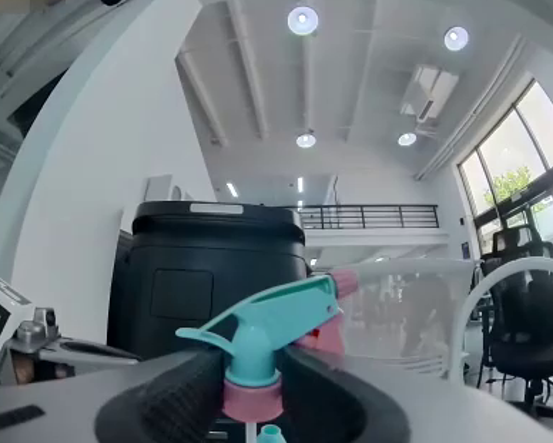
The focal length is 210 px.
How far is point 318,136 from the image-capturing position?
5.986m

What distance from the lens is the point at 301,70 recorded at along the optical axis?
429.6 cm

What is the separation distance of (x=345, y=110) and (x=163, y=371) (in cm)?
595.7

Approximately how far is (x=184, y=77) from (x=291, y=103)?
8.511 feet

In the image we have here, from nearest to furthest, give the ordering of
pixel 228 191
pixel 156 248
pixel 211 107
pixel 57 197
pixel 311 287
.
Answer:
pixel 311 287
pixel 57 197
pixel 156 248
pixel 211 107
pixel 228 191

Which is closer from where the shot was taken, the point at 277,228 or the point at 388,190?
the point at 277,228

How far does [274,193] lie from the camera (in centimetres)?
652.0

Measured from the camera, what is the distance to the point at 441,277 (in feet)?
1.758

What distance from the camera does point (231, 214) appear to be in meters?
0.500

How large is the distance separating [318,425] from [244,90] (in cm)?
580.0

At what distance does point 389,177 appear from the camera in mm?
5958

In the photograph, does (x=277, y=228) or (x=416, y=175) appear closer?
(x=277, y=228)

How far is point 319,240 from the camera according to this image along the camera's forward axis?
5596 mm

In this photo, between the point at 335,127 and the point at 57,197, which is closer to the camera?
the point at 57,197

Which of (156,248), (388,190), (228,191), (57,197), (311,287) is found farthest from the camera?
(228,191)

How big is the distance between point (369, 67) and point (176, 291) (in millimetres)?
5233

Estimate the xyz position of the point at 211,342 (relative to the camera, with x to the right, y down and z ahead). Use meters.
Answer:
(-0.030, 0.056, 0.088)

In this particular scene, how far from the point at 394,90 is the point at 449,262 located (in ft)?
17.247

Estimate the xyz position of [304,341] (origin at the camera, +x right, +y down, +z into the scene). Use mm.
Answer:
(15, 60, 98)

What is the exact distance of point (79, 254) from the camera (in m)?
0.328

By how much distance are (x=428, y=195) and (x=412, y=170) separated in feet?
2.753

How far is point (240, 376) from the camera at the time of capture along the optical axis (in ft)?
0.279

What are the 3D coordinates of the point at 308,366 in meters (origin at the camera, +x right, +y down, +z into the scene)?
(0.014, 0.057, 0.074)
